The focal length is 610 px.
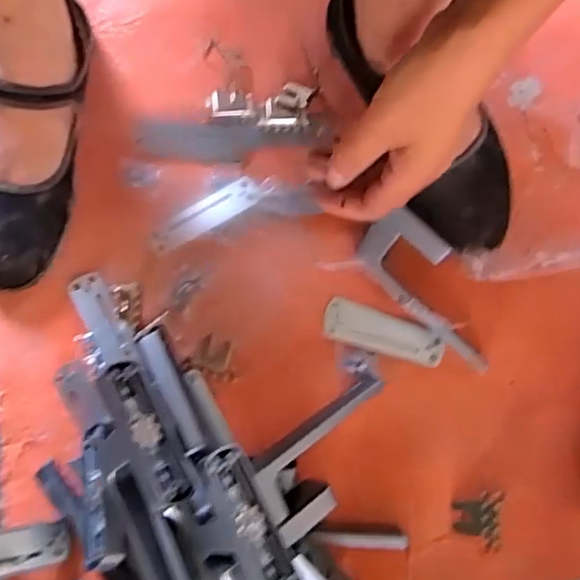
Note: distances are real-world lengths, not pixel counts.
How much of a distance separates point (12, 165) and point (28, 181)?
0.68 inches

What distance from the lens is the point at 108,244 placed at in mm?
494

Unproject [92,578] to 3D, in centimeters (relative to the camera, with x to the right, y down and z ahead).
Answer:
(-14.3, 20.9, 43.1)

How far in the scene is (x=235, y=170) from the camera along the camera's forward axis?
1.682 ft

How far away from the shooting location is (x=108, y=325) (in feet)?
1.55

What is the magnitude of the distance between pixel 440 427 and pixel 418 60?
11.19 inches

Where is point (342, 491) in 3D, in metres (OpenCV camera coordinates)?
(0.039, 0.151, 0.456)

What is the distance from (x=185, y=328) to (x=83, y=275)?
95mm

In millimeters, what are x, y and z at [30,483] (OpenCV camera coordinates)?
(-198, 148, 454)

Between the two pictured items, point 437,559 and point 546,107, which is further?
point 546,107

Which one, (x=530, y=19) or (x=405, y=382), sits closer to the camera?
(x=530, y=19)

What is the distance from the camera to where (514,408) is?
1.601 ft

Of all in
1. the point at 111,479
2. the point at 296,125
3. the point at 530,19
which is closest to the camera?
the point at 530,19

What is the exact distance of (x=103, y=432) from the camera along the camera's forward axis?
1.422 feet

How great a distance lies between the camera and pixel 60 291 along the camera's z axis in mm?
482

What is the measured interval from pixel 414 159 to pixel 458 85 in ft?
0.16

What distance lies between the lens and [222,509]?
1.251ft

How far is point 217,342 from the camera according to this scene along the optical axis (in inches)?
18.87

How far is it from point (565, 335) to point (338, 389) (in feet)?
0.65

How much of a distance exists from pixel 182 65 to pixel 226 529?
383 mm

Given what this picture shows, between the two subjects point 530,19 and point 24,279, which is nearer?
point 530,19

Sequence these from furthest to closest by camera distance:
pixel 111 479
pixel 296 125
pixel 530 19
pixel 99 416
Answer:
pixel 296 125, pixel 99 416, pixel 111 479, pixel 530 19

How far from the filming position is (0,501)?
45.1cm
